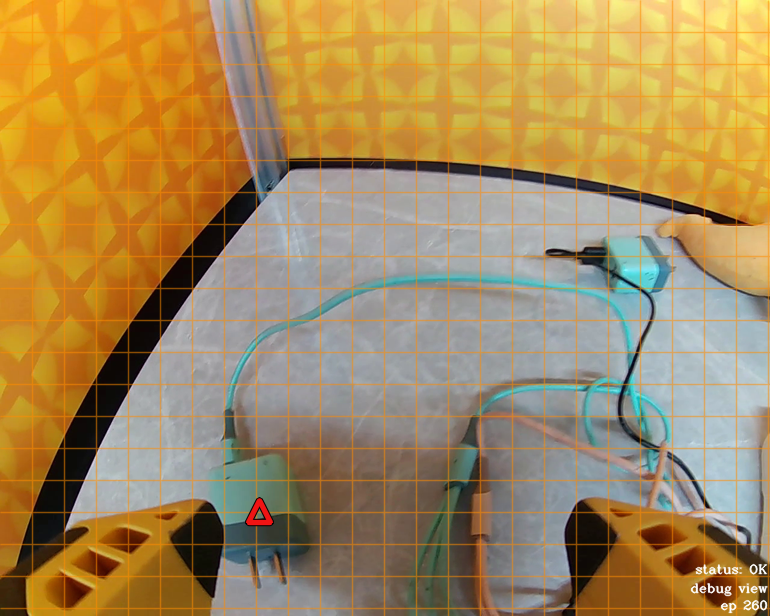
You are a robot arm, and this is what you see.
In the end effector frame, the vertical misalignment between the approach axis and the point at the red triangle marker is 63 millimetres down.
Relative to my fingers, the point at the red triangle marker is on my left.
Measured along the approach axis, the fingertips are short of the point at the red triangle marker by 43 millimetres.
